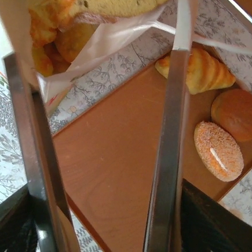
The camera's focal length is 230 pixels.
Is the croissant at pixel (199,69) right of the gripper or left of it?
right
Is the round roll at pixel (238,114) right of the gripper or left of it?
right
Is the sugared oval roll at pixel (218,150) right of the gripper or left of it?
right
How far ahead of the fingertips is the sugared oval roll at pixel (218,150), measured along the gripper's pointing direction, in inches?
9.0 inches
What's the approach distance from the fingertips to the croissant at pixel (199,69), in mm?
293 millimetres
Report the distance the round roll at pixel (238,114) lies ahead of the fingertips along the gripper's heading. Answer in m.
0.270 metres
